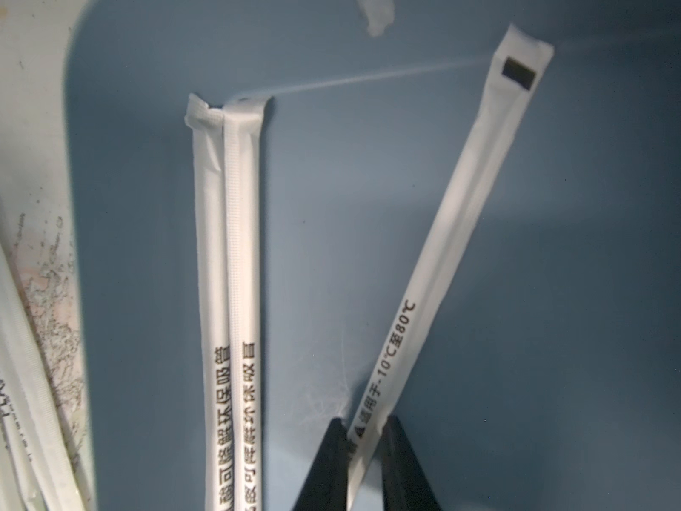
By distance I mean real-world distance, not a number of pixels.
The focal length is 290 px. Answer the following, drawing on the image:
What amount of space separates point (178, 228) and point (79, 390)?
0.111m

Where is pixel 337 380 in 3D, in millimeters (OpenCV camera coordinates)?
(-1, 41, 99)

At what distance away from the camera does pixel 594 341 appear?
0.077 meters

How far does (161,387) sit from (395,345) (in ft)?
0.263

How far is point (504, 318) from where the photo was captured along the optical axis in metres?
0.084

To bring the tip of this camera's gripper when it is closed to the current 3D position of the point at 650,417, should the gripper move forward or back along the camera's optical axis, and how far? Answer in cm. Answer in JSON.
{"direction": "back", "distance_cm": 2.0}

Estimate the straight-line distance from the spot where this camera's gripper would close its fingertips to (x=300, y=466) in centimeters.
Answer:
3.1

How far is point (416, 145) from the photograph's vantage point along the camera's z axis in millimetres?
87

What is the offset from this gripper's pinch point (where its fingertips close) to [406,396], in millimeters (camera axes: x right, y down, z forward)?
(17, -9, 0)

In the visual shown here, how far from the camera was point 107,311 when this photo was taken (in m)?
0.086

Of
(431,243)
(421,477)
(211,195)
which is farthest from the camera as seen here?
(211,195)

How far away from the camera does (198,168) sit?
108 mm

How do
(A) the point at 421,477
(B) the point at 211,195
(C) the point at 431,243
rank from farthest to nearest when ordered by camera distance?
(B) the point at 211,195, (C) the point at 431,243, (A) the point at 421,477

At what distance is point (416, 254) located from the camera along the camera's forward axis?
0.090m

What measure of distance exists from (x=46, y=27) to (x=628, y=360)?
25.4cm

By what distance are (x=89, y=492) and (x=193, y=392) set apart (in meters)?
0.104

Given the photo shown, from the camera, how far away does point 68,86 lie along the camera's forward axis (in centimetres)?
7.7

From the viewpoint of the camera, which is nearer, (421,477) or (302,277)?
(421,477)

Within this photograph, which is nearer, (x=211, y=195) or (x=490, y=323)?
(x=490, y=323)

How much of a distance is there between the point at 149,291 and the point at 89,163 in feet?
0.123

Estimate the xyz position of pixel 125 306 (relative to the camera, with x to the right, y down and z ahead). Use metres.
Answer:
(-0.065, 0.015, 0.090)

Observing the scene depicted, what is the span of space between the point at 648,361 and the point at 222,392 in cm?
14.0

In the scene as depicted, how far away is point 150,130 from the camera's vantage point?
9.4 cm

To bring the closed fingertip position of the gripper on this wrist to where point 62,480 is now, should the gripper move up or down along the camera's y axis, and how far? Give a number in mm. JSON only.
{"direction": "down", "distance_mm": 55}

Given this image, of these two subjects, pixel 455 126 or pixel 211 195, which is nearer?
pixel 455 126

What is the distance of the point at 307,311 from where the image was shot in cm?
10.1

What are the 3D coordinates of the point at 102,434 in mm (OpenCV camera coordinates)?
(-68, 48, 84)
